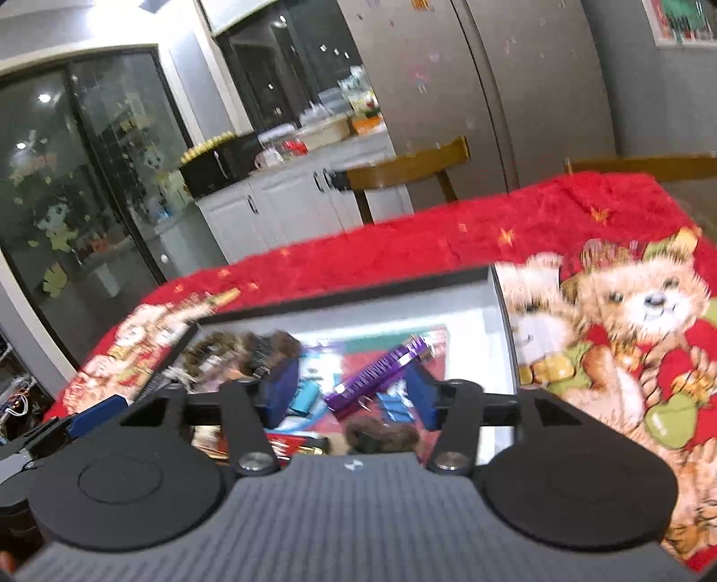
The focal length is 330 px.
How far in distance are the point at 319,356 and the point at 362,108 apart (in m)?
1.735

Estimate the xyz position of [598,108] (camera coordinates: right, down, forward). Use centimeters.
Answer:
(94.1, -68.3, 89.7)

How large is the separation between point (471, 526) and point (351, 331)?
255 millimetres

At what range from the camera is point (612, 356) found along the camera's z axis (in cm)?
17.1

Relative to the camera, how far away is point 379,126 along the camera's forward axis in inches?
63.30

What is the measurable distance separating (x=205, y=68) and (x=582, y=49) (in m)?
2.297

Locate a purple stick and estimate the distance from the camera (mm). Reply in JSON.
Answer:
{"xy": [381, 372], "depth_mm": 224}

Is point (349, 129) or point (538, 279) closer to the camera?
point (538, 279)

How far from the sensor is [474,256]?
336 millimetres

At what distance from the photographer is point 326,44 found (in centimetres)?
171.2

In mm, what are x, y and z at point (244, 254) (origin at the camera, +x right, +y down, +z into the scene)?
(-752, -202, 2163)

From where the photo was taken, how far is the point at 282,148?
6.135 ft

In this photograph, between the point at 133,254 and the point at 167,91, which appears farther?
the point at 167,91

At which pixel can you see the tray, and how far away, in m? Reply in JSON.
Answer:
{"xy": [359, 296], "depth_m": 0.293}

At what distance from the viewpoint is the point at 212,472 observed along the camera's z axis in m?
0.050

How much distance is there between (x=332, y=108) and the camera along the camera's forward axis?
5.672ft

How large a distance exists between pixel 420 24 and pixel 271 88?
1394 mm

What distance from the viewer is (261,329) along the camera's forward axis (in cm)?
33.3

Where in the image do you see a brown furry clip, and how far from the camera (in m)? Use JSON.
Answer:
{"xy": [381, 437], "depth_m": 0.159}

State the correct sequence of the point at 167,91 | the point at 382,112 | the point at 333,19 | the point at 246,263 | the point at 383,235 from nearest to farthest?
the point at 383,235 < the point at 246,263 < the point at 382,112 < the point at 333,19 < the point at 167,91
